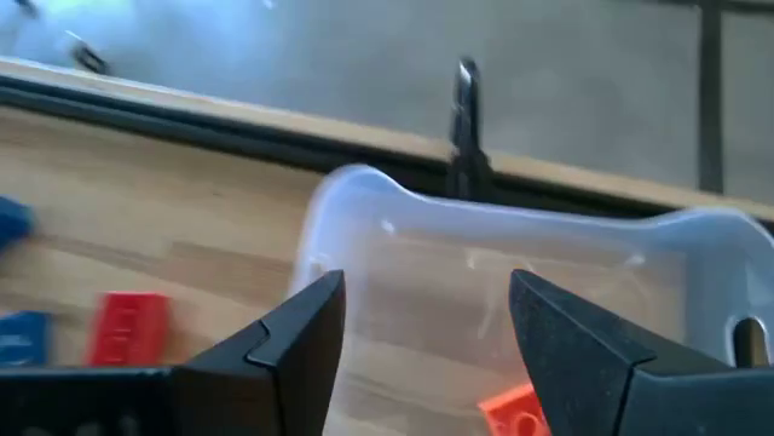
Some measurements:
Are my fingertips within 350 millimeters of the orange block at (512, 411)? Answer: yes
Please say distance from gripper finger tip until the blue block at (26, 325). Answer: around 274 millimeters
